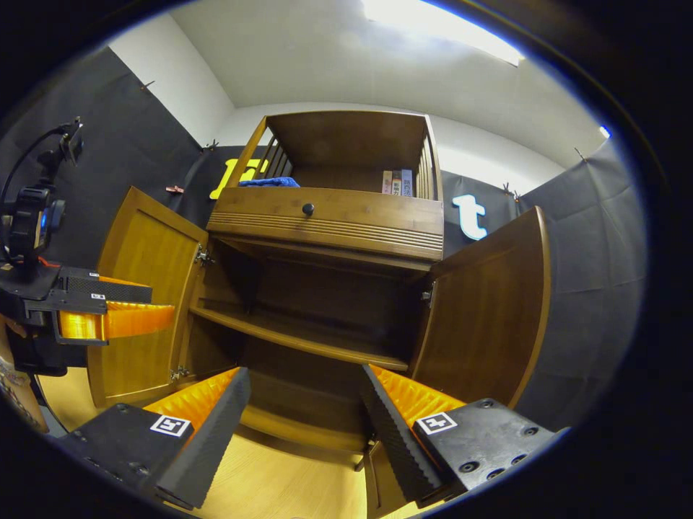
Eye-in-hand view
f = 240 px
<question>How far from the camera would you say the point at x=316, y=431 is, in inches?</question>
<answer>Roughly 17.5 inches</answer>
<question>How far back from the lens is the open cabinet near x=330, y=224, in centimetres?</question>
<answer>Roughly 48.3 centimetres</answer>
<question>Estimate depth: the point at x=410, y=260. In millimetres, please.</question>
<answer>Roughly 447 millimetres</answer>
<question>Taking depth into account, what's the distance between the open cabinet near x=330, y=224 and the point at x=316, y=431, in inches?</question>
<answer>Roughly 23.5 inches</answer>
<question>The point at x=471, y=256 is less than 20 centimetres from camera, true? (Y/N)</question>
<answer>N</answer>
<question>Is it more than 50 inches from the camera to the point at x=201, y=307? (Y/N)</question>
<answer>N</answer>
